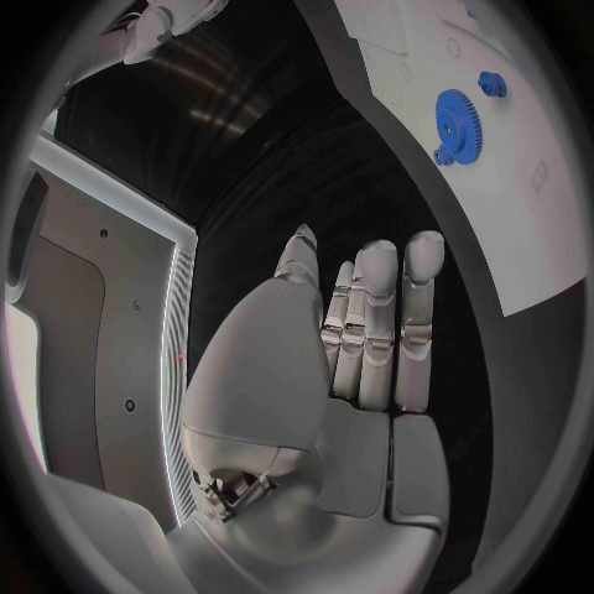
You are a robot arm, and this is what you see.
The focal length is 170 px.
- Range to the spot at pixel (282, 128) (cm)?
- approximately 80.5 cm
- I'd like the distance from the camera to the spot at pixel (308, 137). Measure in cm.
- approximately 70.5 cm
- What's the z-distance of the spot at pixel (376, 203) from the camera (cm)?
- approximately 46.7 cm
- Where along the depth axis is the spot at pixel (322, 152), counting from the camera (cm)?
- approximately 63.6 cm
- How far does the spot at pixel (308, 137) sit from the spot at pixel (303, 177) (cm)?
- approximately 22.5 cm
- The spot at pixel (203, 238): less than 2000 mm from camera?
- yes
